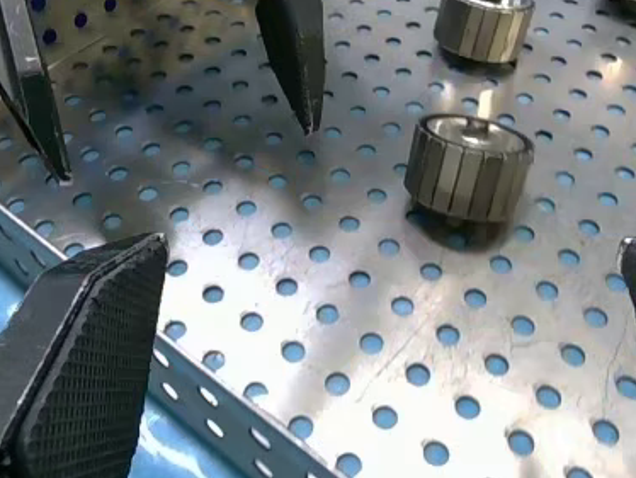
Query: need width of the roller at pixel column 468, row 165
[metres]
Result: 0.035m.
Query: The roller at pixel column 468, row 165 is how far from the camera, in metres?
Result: 0.187m.
